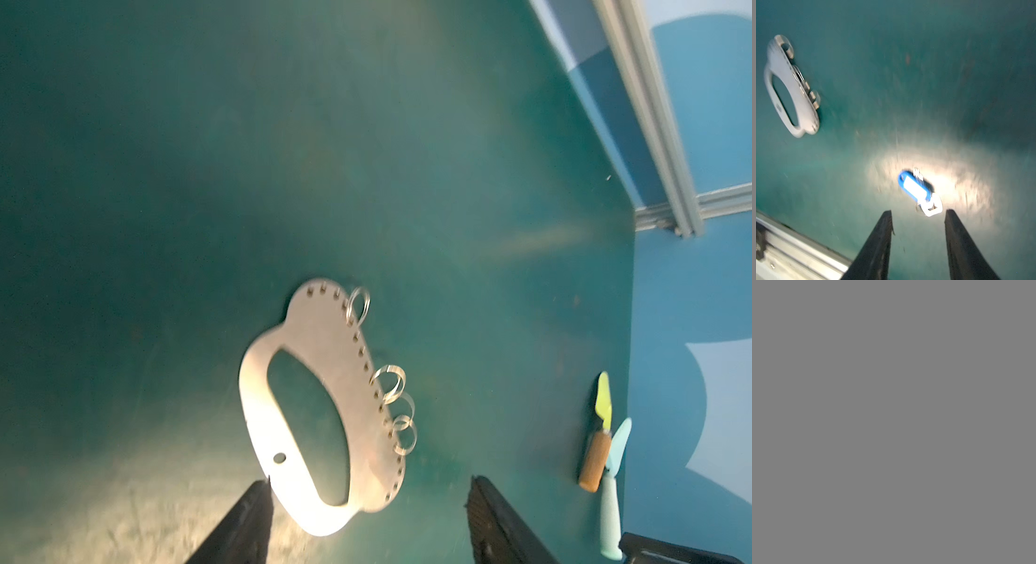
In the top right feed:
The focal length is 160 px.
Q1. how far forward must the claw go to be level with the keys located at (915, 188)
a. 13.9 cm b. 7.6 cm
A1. b. 7.6 cm

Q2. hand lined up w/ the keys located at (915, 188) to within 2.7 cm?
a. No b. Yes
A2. a. No

